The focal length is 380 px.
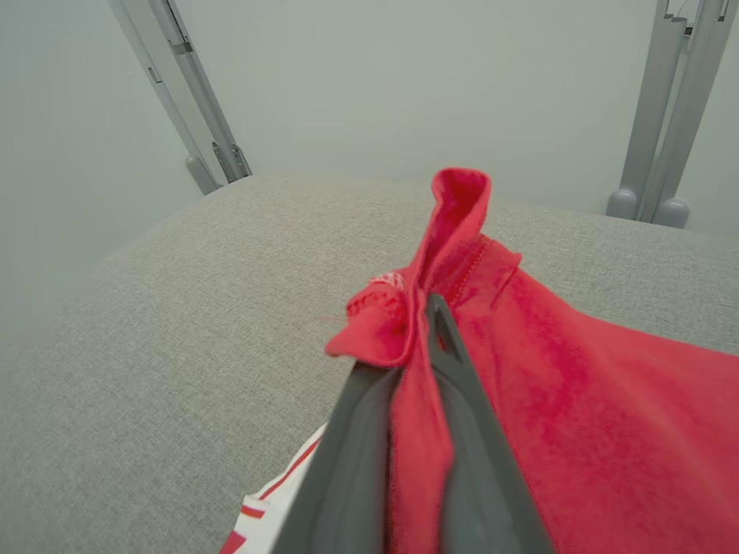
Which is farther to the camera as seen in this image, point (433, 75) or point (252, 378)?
point (433, 75)

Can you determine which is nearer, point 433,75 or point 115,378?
point 115,378

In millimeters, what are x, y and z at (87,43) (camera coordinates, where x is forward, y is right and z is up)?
(825, -604, 501)

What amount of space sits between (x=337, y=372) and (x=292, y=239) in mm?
179

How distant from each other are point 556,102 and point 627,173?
15.1 centimetres

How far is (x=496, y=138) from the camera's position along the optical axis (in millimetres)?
635

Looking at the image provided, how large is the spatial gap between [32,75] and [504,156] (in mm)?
926

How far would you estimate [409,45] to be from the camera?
2.057 ft

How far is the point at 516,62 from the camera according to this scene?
0.541 m

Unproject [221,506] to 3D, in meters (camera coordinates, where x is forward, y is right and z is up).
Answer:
(0.207, -0.079, -0.123)

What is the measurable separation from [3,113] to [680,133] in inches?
45.07

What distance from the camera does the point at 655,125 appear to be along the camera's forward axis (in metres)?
0.478

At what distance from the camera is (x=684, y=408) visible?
0.165m

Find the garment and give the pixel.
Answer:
(637, 415)

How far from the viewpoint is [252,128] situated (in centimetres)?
104.6

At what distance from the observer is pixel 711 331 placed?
20.7cm

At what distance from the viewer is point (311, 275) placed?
1.088 feet

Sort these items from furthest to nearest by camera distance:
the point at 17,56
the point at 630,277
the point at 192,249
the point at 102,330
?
the point at 17,56 > the point at 192,249 > the point at 102,330 > the point at 630,277
